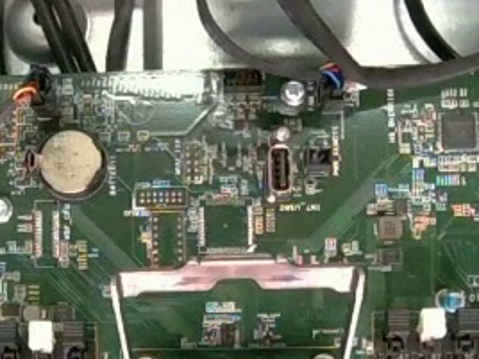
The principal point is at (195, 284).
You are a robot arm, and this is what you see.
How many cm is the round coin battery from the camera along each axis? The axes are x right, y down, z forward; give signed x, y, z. -3.8, -3.7, 22.1
